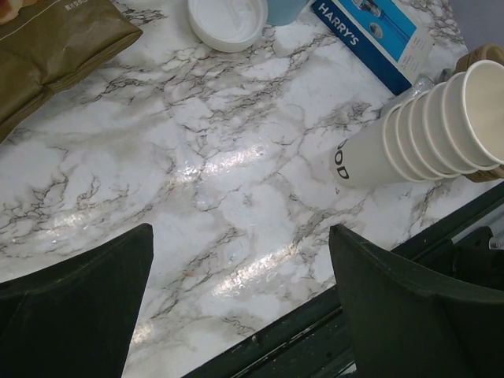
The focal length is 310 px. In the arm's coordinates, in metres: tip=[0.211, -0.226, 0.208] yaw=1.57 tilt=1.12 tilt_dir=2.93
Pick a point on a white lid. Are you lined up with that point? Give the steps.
White lid: at (228, 25)
Where the gripper would land if lowered vertically: (174, 244)
Error right in the image ≈ 0.044 m
Error up in the image ≈ 0.254 m
Image right, in the arm's axes = (cos(yaw), sin(yaw)) = (cos(1.57), sin(1.57)) = (0.001, 1.000)
Image up, in the arm's axes = (-sin(yaw), cos(yaw)) = (-1.000, 0.001)
Move = error right · image right + error up · image up = 0.044 · (0.001, 1.000) + 0.254 · (-1.000, 0.001) = (-0.254, 0.044) m
New position = tip + move = (0.211, -0.226) + (-0.254, 0.044) = (-0.043, -0.182) m
Distance to move = √((-0.254)² + 0.044²) = 0.258 m
Lined up (within 0.02 m)? 0.258 ≥ 0.02, so no
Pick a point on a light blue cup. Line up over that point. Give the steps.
Light blue cup: at (282, 15)
Where the gripper would land if lowered vertically: (174, 244)
Error right in the image ≈ 0.120 m
Error up in the image ≈ 0.300 m
Image right, in the arm's axes = (cos(yaw), sin(yaw)) = (cos(1.57), sin(1.57)) = (0.001, 1.000)
Image up, in the arm's axes = (-sin(yaw), cos(yaw)) = (-1.000, 0.001)
Move = error right · image right + error up · image up = 0.120 · (0.001, 1.000) + 0.300 · (-1.000, 0.001) = (-0.300, 0.120) m
New position = tip + move = (0.211, -0.226) + (-0.300, 0.120) = (-0.089, -0.106) m
Distance to move = √((-0.300)² + 0.120²) = 0.323 m
Lined up before the move (within 0.02 m)? 0.323 ≥ 0.02, so no
